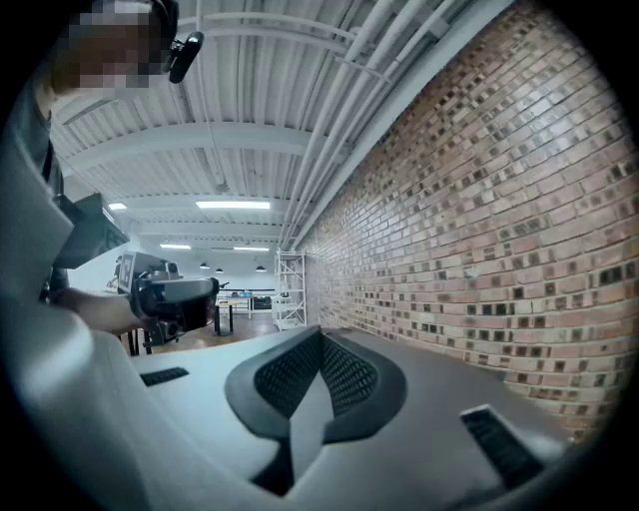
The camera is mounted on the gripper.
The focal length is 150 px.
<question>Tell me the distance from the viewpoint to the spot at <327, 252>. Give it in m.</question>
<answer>2.28 metres.</answer>
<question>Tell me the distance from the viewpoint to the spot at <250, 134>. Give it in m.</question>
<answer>1.35 metres.</answer>
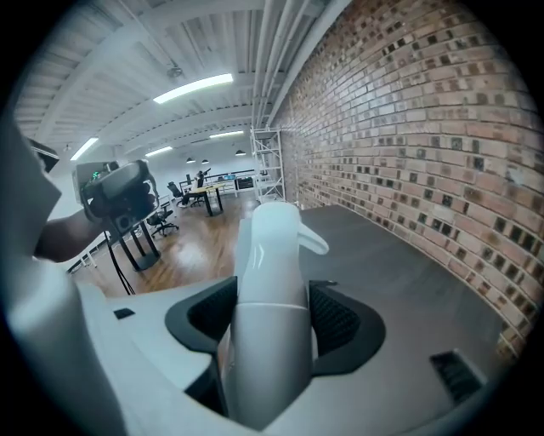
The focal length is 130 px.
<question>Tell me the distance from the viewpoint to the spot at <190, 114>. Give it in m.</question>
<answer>2.86 metres.</answer>
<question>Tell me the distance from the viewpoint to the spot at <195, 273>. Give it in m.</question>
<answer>1.40 metres.</answer>
